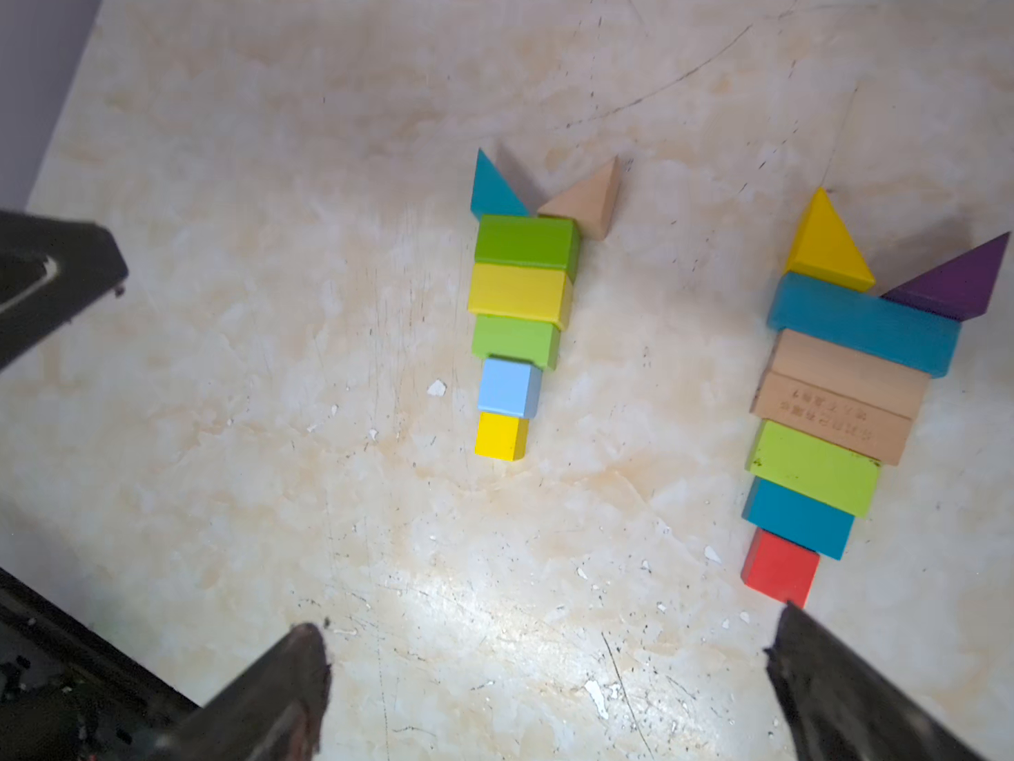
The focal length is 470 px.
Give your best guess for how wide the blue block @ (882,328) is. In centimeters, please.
2.8 cm.
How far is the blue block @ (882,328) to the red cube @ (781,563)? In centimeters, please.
13.1 cm.
